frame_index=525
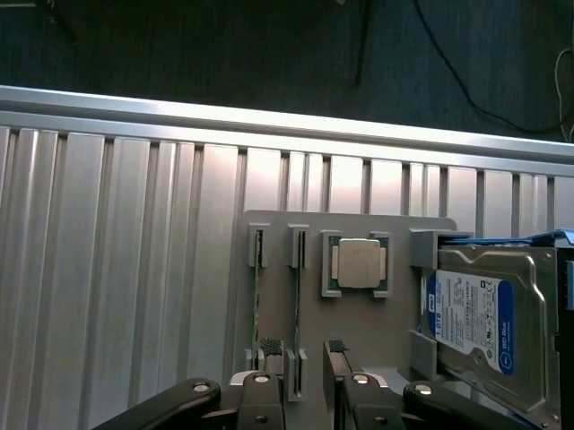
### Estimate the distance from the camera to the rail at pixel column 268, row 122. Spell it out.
three hundred thirty-two millimetres

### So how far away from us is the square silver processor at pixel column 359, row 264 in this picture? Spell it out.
three hundred twelve millimetres

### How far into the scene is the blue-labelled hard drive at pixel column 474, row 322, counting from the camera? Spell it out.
two hundred forty-eight millimetres

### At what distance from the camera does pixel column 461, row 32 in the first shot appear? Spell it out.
one thousand three hundred forty millimetres

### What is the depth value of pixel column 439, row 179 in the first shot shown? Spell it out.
three hundred fifty-four millimetres

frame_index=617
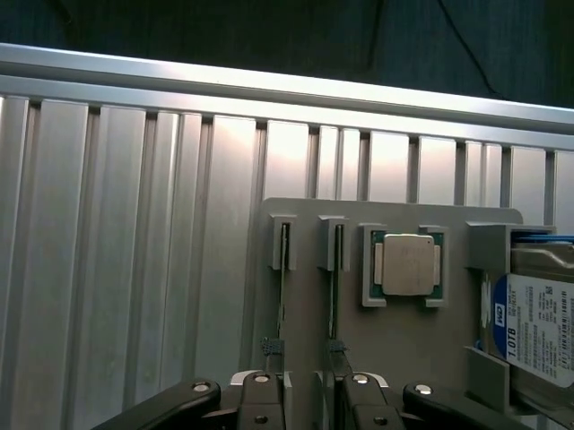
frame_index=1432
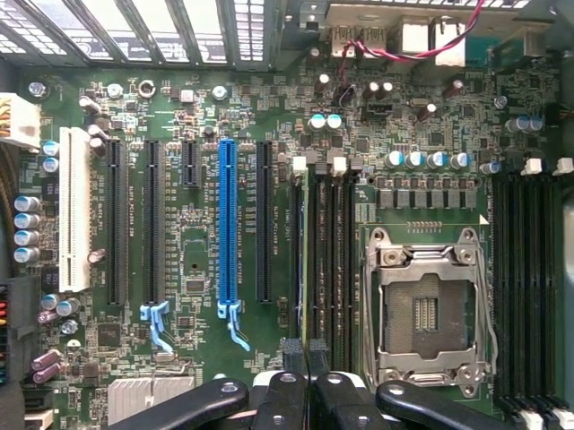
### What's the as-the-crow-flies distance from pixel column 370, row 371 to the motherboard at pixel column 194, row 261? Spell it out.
one hundred twenty-two millimetres

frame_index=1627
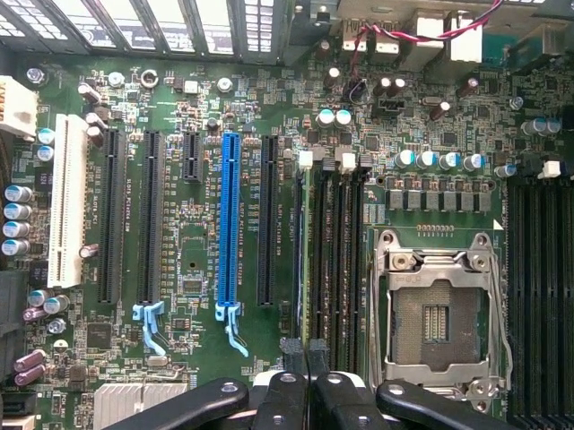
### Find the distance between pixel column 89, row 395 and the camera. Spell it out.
one hundred eighty-four millimetres

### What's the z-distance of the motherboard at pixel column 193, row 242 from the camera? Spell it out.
one hundred ninety-two millimetres

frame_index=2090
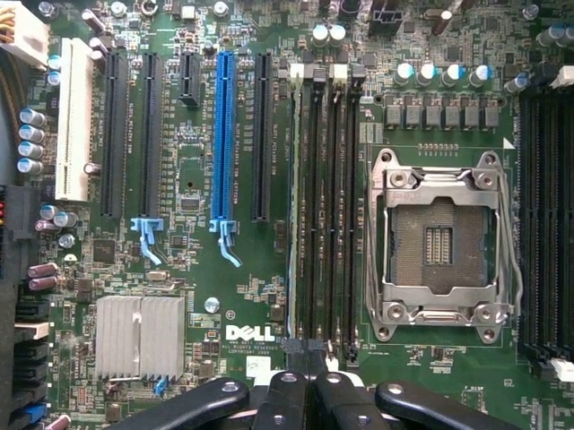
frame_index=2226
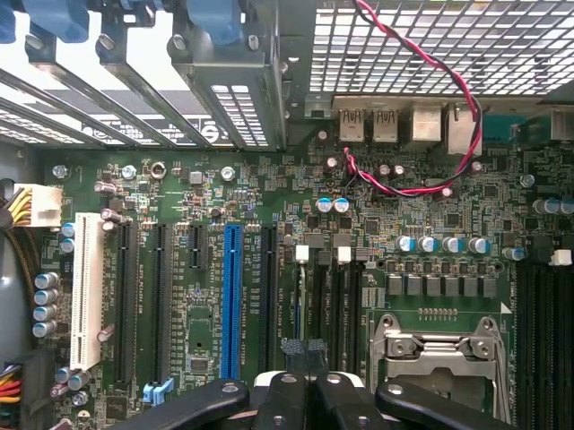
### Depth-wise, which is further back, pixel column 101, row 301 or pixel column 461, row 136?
pixel column 101, row 301

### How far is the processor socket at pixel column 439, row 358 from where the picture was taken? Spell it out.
one hundred ninety-two millimetres

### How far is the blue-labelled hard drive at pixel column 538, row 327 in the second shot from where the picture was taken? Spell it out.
two hundred eleven millimetres

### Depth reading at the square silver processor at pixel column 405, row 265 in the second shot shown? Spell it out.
two hundred forty-eight millimetres

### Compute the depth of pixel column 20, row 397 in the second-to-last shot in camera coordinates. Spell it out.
one hundred eighty-one millimetres

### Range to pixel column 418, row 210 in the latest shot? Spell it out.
two hundred three millimetres

